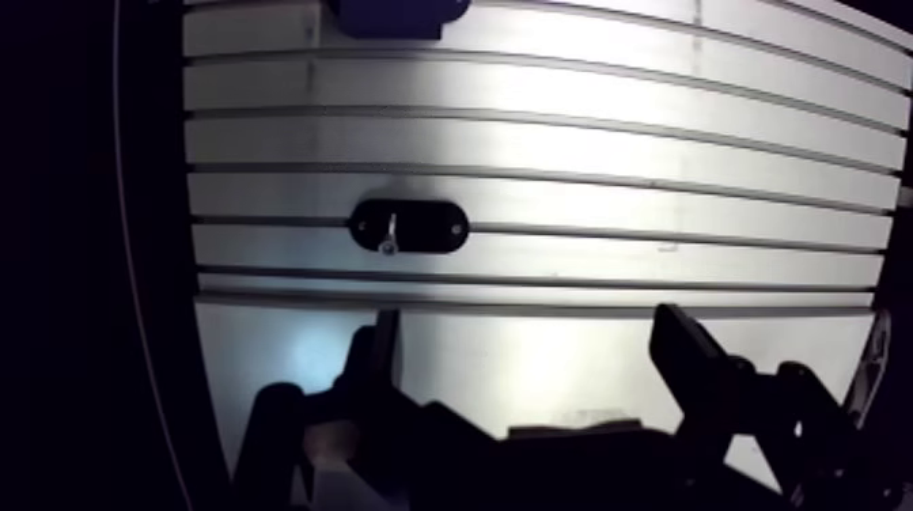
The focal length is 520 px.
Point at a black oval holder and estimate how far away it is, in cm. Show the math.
Location: (435, 227)
Edges: (347, 226), (469, 226)
Size in the image = 469 - 347 = 122 px
Actual size ~ 10.7 cm
Distance from the camera = focal length * actual size / size in the image = 520 * 10.7 / 122 = 45.6 cm
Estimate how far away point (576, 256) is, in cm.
47.3
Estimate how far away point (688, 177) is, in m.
0.446
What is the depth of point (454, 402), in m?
0.518
